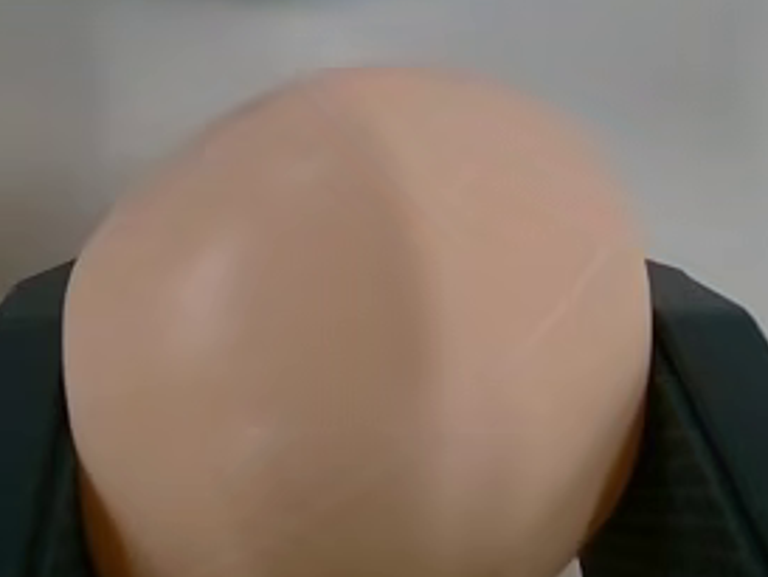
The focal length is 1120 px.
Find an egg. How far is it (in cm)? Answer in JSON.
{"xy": [361, 327], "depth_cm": 6.7}
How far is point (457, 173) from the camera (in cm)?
7.4
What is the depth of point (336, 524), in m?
0.07
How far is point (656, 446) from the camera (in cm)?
7.3
